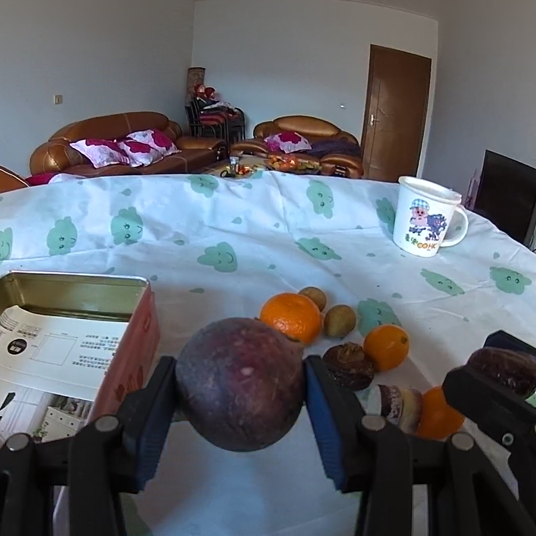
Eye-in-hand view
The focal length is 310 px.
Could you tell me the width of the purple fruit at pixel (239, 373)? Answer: Best guess: 4.3 cm.
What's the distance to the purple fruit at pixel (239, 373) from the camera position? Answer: Looks like 9.3 cm.
